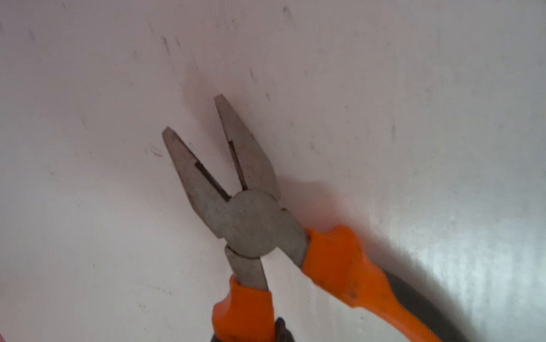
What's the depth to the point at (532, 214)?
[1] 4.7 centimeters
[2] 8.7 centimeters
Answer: [2]
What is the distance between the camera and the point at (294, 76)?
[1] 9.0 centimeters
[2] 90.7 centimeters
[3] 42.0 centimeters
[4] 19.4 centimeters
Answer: [1]
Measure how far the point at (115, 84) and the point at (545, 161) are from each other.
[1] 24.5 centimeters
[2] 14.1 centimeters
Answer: [2]
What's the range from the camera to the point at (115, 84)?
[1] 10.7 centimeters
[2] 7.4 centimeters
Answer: [1]
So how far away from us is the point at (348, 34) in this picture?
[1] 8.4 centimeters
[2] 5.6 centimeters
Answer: [1]
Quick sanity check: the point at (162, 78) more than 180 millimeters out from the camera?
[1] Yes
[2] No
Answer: [2]
